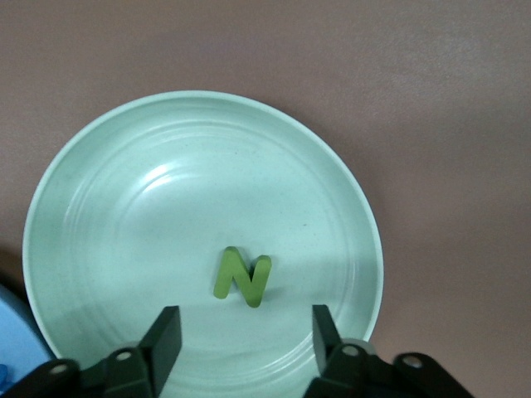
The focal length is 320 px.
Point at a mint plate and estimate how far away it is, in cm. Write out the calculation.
Position in the image: (109, 215)
Edges: (22, 244), (380, 244)
Size in the image = 380 - 22 = 358 px
Real size ≈ 19.5 cm
Distance = focal length × real size / size in the image = 320 × 19.5 / 358 = 17.4 cm
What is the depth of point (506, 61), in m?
0.18
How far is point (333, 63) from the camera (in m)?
0.18
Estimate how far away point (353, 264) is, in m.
0.18
